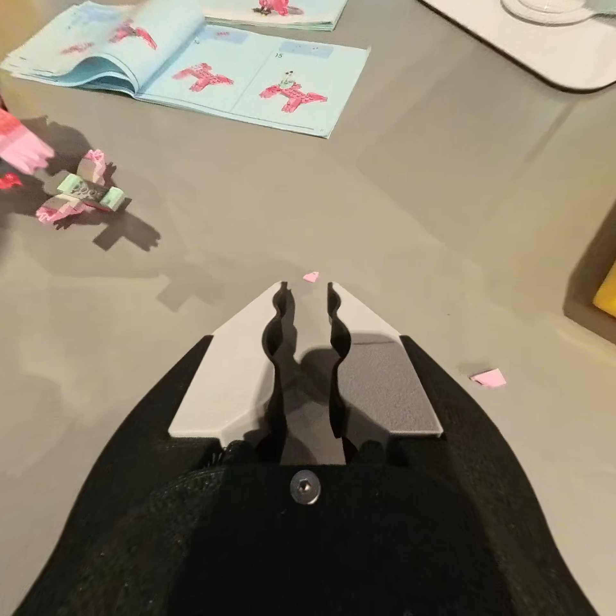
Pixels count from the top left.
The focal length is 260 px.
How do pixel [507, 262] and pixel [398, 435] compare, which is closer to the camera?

Pixel [398, 435]

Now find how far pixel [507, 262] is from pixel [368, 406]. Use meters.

0.155 m

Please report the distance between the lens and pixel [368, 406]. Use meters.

0.070 m

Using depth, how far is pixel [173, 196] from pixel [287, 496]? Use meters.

0.221 m

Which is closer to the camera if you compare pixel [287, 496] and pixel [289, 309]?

Pixel [287, 496]

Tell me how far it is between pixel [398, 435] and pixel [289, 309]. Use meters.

0.109 m

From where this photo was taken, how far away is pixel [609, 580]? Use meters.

0.109 m

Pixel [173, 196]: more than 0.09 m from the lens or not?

Yes

